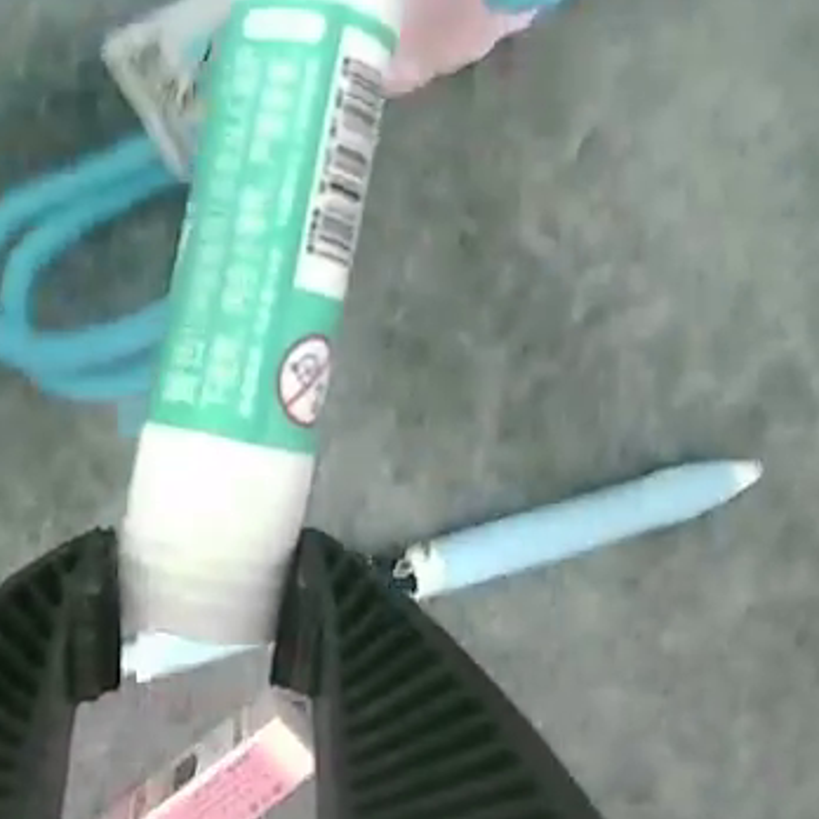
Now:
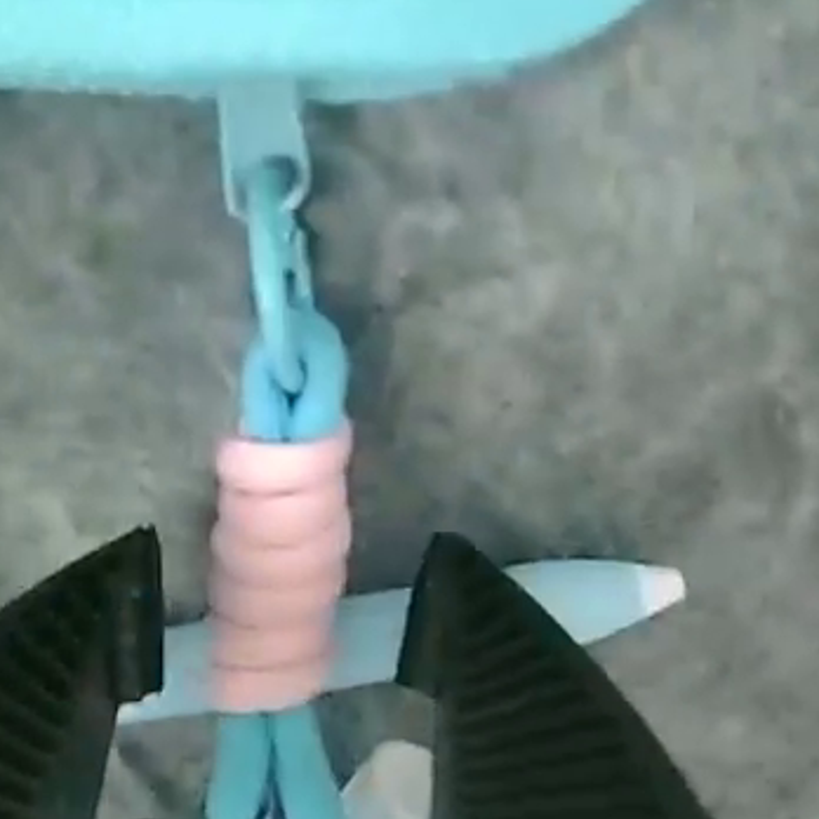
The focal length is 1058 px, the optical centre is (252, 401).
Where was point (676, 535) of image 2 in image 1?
[748, 451]
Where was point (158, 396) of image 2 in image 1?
[439, 388]
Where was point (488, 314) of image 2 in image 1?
[625, 325]
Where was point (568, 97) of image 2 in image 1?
[659, 202]
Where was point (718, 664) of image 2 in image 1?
[784, 534]
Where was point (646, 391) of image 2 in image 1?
[720, 363]
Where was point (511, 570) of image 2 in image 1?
[652, 478]
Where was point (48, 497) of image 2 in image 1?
[375, 455]
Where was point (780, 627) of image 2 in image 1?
[818, 506]
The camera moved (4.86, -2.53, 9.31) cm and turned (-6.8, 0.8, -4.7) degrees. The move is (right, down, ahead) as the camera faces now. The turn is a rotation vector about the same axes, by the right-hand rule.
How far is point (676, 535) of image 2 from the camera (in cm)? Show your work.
In image 1: (748, 451)
Lens distortion: small
Corrected for the turn = (748, 451) rotated by (6.8, -0.8, 4.7) degrees = (729, 365)
Parallax in y = 365 - 535 = -170 px
Pixels from centre = 365 - 401 = -36 px
Depth = (focal length * move down - pixels from centre * move ahead) / parallax = (1058 * (-2.53) - (-36) * 9.31) / (-170) = (-2676.74 - (-335.16)) / (-170) = -2341.58 / (-170) = 13.8 cm
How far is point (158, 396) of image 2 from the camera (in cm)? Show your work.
In image 1: (439, 388)
Lens distortion: small
Corrected for the turn = (439, 388) rotated by (6.8, -0.8, 4.7) degrees = (431, 277)
Parallax in x = 431 - 158 = 273 px
Pixels from centre = 431 - 252 = 179 px
Depth = (focal length * move right - pixels from centre * move ahead) / parallax = (1058 * 4.86 - 179 * 9.31) / 273 = (5141.88 - 1666.49) / 273 = 3475.39 / 273 = 12.7 cm
